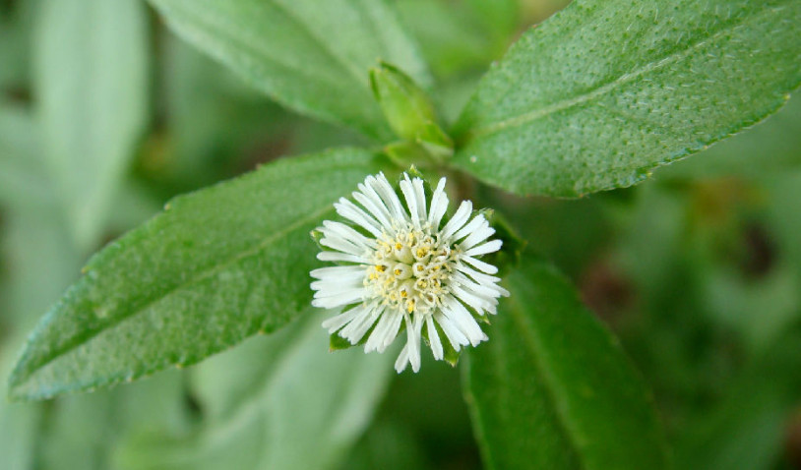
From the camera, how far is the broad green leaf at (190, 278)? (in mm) 59mm
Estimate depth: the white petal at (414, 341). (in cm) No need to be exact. 5cm
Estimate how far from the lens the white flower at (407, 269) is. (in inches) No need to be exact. 2in
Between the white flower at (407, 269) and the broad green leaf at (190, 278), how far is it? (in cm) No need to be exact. 1cm
